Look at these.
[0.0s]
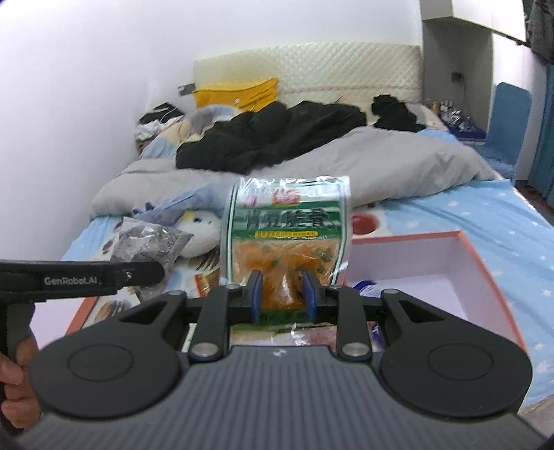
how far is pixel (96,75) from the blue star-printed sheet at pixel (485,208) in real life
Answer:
2131 mm
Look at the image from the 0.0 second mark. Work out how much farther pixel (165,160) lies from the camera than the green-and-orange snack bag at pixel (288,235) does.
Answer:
949 mm
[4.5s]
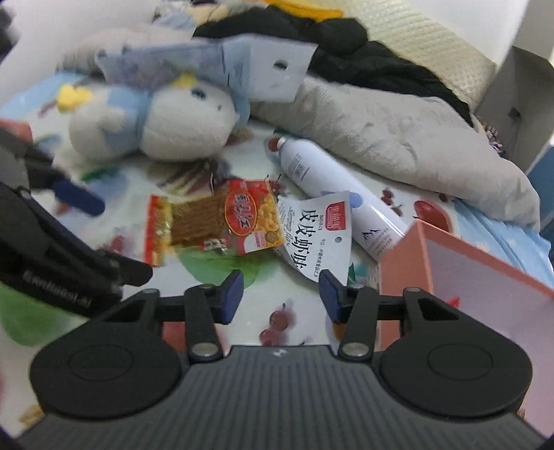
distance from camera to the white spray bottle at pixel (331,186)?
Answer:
308 mm
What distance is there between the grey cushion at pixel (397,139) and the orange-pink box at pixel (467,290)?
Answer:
315 mm
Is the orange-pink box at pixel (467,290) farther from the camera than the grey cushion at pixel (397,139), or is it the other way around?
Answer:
The grey cushion
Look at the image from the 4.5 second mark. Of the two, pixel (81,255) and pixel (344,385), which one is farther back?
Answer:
Pixel (81,255)
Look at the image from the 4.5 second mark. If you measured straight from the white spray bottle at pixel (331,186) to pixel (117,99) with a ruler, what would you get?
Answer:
285 mm
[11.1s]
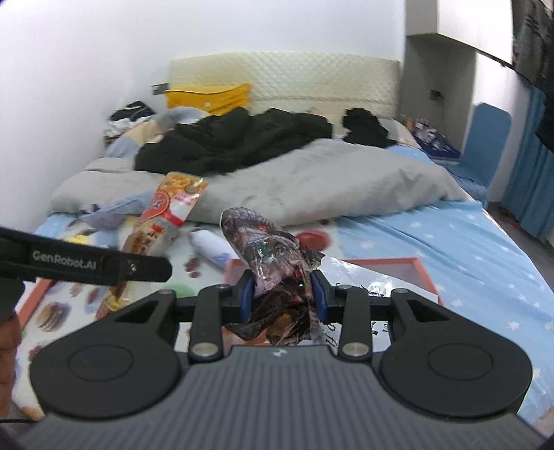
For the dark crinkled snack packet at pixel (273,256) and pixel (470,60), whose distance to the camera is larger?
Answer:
Pixel (470,60)
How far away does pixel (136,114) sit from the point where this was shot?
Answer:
1682 mm
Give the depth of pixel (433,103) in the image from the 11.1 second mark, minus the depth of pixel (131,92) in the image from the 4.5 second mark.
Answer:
1460 mm
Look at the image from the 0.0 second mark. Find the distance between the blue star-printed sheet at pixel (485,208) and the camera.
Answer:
631 mm
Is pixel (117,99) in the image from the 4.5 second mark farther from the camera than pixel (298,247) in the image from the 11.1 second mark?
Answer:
Yep
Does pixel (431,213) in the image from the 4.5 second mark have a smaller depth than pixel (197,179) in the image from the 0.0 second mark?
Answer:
Yep
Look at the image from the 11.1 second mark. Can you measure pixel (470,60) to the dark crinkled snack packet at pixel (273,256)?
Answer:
2014 mm
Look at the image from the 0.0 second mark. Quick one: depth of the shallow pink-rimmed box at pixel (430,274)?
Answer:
486 mm
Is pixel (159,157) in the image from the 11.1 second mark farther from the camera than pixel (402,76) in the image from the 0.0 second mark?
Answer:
Nope
